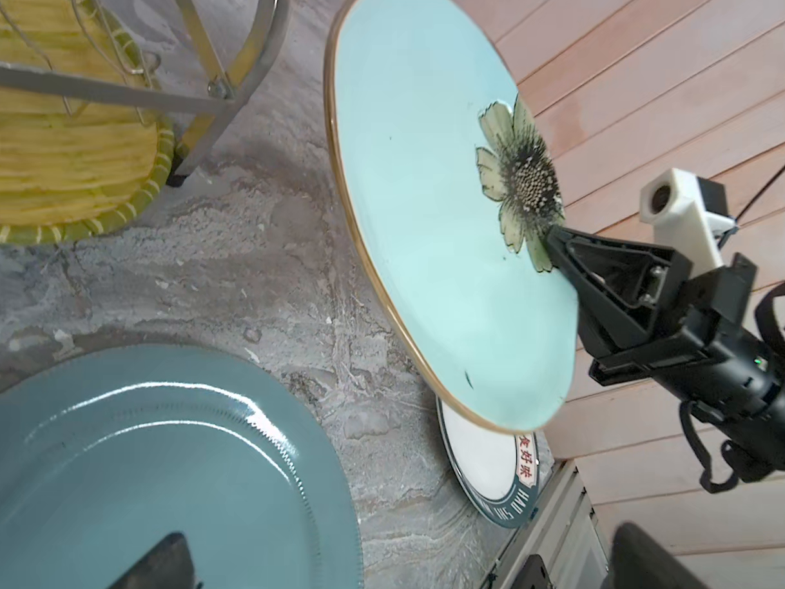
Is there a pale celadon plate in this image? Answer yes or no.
yes
